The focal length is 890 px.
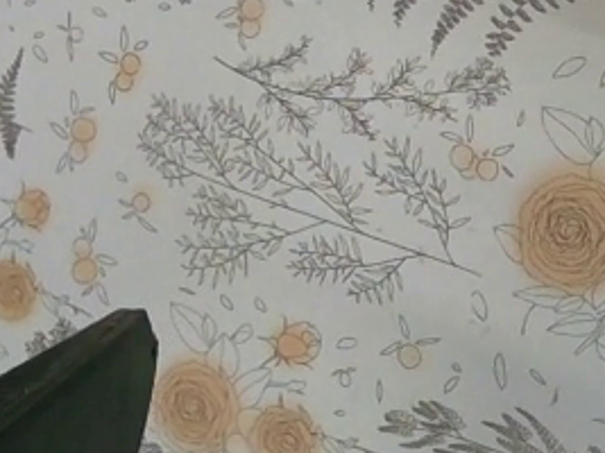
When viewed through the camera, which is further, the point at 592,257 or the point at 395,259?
the point at 395,259

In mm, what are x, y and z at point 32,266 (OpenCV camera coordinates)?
(-119, 17, 408)

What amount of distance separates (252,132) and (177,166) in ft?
0.12

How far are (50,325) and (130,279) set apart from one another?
48 millimetres

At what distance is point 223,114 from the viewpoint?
363 millimetres

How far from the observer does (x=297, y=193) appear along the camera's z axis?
350mm

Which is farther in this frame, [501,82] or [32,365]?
[501,82]

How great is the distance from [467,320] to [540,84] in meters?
0.09

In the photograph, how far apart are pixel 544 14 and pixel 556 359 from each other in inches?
4.78

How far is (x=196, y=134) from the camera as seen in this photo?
14.51 inches

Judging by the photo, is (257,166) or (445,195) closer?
(445,195)

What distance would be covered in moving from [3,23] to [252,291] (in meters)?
0.17

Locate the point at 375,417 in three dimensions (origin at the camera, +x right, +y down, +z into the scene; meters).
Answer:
(0.028, 0.073, 0.339)

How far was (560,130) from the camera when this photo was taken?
30.5 cm

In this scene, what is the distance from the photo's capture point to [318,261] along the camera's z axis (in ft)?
1.14

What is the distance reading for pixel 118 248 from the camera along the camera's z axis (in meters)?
0.39

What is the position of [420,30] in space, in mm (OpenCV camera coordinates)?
(44, -72, 325)

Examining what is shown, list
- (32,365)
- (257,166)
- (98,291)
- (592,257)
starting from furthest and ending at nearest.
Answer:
(98,291), (257,166), (592,257), (32,365)

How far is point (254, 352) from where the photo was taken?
14.19 inches

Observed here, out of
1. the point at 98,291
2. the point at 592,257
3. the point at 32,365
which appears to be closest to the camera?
the point at 32,365

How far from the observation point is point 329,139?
0.34 m

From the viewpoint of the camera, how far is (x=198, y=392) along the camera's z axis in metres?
0.37
